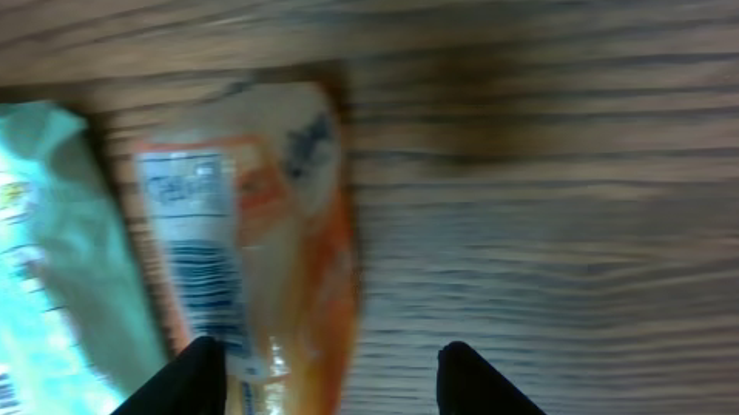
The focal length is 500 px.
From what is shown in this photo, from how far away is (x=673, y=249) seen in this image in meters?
0.13

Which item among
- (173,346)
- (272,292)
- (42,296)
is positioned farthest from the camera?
(173,346)

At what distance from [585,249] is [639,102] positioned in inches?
1.52

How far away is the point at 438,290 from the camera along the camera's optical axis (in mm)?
142

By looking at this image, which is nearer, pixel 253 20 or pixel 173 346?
pixel 253 20

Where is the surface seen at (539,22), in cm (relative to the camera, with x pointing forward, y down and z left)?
(11.5, -4.3, -3.9)

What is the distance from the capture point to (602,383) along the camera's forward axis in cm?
14.6

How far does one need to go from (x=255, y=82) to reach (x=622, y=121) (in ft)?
0.30

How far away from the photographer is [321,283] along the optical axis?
11.0 centimetres

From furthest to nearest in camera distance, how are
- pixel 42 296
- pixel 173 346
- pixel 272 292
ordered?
pixel 173 346 → pixel 42 296 → pixel 272 292

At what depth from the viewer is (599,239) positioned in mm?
132

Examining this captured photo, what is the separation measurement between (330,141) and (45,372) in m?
0.11

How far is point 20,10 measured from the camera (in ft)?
0.42

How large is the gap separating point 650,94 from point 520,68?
0.098 feet

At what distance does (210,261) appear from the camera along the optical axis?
0.09 metres

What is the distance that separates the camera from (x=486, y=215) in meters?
0.13

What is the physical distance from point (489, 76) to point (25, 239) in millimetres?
118

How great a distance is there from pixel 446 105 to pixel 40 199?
0.10 meters

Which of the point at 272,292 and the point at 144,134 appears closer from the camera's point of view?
the point at 272,292

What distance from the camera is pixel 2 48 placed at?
5.21 inches

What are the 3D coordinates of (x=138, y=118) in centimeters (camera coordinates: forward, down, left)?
(13.5, -2.5, 6.5)

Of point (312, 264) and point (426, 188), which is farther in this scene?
point (426, 188)

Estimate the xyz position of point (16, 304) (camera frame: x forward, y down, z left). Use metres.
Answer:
(0.127, 0.026, 0.093)
